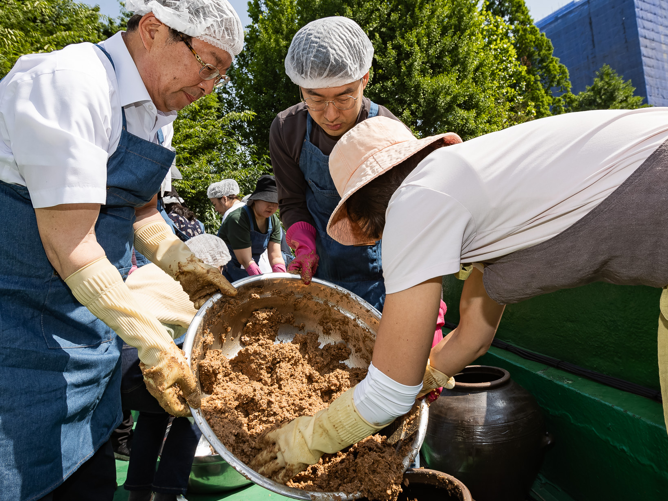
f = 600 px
how wide would u say the stainless steel bowl @ column 309, row 321 is
Answer:
Somewhere near 56cm.
The pink bucket hat @ column 369, row 164 from the dark trousers @ column 155, row 436, distance?
Answer:
Around 99cm, point to point.
What is the direct line distance between the stainless steel bowl @ column 309, row 321 and the brown ceramic pot @ column 487, row 436?
Answer:
I'd say 57cm.
Tell me the distance from the viewpoint to the dark trousers @ column 155, row 436.
Answer:
Estimated at 155cm.
